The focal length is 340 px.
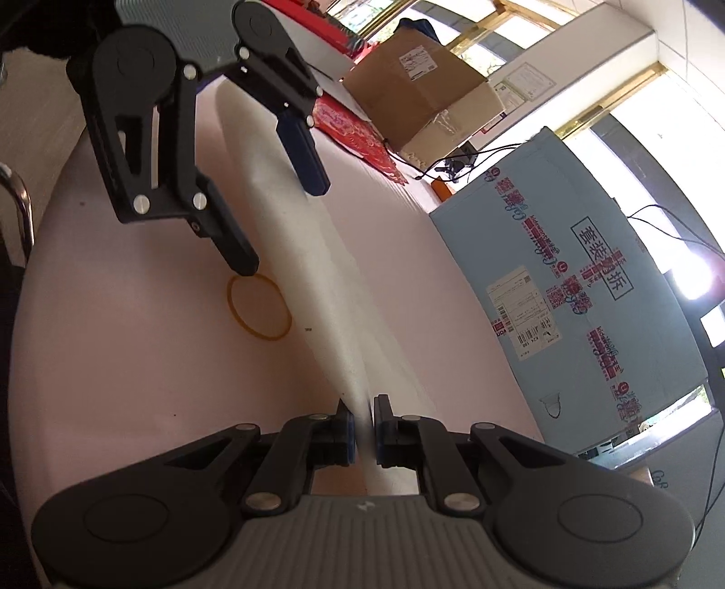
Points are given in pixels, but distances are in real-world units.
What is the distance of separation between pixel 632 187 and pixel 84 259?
2.978 m

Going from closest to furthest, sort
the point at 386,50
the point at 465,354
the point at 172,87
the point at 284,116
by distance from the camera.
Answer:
the point at 172,87, the point at 284,116, the point at 465,354, the point at 386,50

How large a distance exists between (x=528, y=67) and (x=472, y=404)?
2.334m

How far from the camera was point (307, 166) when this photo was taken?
0.189 metres

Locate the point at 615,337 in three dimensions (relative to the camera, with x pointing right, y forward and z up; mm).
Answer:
(349, 377, -21)

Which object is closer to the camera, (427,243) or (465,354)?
(465,354)

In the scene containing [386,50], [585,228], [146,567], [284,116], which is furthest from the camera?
[386,50]

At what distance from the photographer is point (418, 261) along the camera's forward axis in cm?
41.4

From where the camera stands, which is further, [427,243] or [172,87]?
[427,243]

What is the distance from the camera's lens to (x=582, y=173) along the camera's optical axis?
408 millimetres

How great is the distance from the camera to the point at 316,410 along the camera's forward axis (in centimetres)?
17.5

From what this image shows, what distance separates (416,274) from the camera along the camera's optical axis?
38.3 centimetres

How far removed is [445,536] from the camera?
0.151 feet

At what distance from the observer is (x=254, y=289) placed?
18.7cm

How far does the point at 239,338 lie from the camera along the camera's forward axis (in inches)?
6.37

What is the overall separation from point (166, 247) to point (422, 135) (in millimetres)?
687

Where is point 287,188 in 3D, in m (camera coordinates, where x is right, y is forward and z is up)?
(-0.046, 0.190, 0.081)

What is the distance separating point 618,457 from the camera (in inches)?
15.46

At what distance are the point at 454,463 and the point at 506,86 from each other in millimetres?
2402

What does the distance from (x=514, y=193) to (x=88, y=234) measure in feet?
1.800

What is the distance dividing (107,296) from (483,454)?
15.3 cm

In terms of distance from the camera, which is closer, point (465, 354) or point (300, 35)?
point (465, 354)

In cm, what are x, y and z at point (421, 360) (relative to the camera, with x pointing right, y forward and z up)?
(4.9, 28.7, -3.3)
